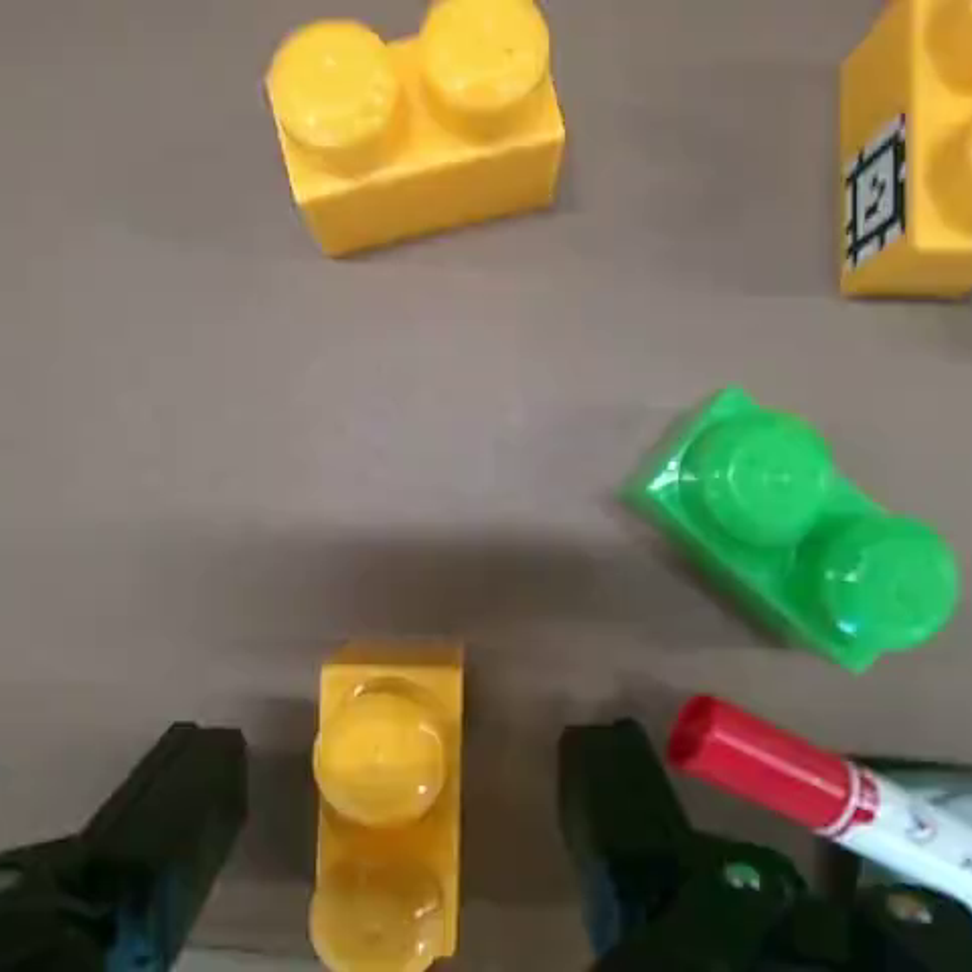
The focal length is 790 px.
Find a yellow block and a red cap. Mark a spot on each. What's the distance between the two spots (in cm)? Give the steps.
Yellow block: at (426, 132), depth ≈ 17.1 cm
Red cap: at (719, 744), depth ≈ 14.9 cm
Offset across the image ≈ 13.9 cm
Depth offset = 17.1 - 14.9 = 2.2 cm
Distance = √(offset across the image² + depth offset²) = √(13.9² + 2.2²) = 14.1 cm
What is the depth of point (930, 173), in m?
0.169
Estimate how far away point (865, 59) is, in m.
0.195
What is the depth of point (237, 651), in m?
0.207
